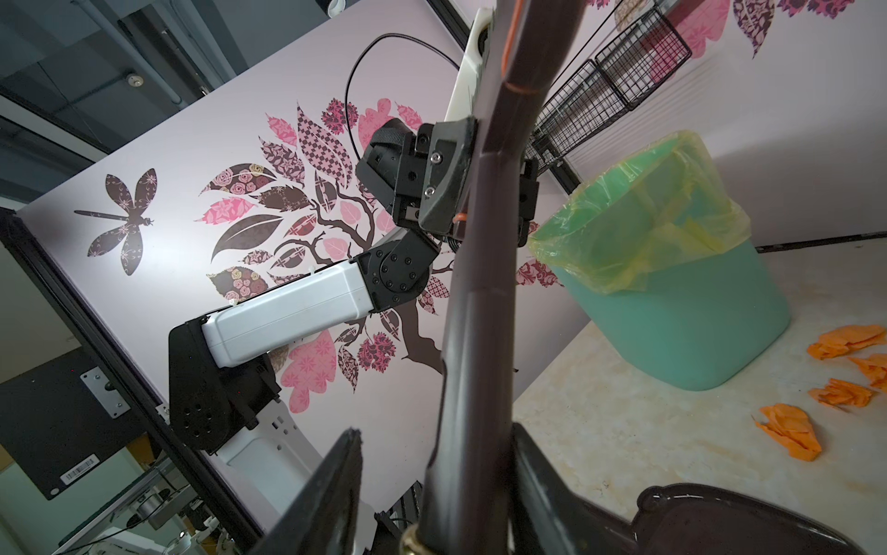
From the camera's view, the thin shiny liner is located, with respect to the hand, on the right.
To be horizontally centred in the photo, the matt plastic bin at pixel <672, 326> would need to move left.
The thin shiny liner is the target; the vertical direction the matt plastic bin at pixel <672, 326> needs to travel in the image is up.
